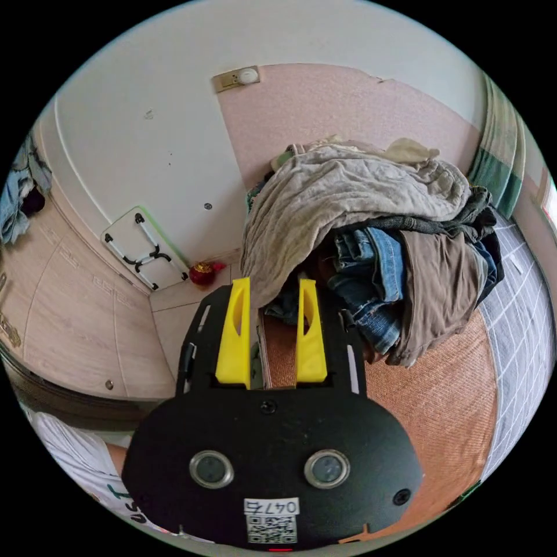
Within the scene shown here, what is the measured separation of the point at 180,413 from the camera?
3.8 centimetres

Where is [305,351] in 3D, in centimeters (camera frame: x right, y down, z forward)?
(1.1, 3.1, 6.9)

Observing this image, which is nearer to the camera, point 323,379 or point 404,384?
point 323,379

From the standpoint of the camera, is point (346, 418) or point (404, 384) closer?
point (346, 418)

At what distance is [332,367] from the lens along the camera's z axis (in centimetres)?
6.2

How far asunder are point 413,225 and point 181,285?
4.030 ft

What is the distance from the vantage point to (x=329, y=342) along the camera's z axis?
7.2 cm

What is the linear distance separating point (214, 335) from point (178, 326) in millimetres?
1034

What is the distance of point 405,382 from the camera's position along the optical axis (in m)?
0.256

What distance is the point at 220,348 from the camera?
0.069 meters

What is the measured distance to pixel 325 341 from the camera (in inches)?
2.87

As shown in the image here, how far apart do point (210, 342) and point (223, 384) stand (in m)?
0.022

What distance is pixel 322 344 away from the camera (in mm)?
71

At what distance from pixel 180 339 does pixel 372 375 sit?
982 mm

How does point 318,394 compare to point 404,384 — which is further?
point 404,384

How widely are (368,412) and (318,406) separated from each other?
0.019 m

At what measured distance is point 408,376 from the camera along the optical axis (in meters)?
0.261

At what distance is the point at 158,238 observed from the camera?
2.480 feet

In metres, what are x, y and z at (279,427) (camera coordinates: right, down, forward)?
(0.000, 0.045, 0.038)

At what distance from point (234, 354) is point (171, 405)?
0.114ft

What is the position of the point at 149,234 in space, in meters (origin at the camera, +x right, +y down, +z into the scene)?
(-0.733, -0.269, 0.721)
